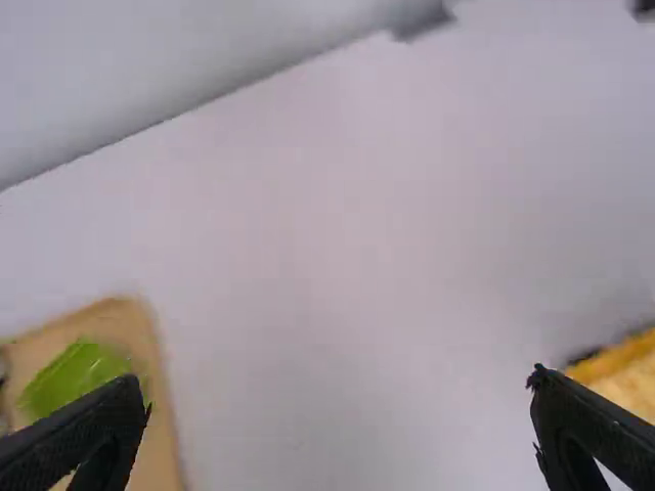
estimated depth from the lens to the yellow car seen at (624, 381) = 0.25 metres
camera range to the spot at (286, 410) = 0.30 metres
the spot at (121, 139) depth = 0.46 metres
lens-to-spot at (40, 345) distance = 0.35 metres
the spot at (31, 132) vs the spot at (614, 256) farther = The spot at (31, 132)
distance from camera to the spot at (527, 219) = 0.33 metres
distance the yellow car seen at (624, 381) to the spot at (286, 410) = 0.23 metres
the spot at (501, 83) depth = 0.38 metres
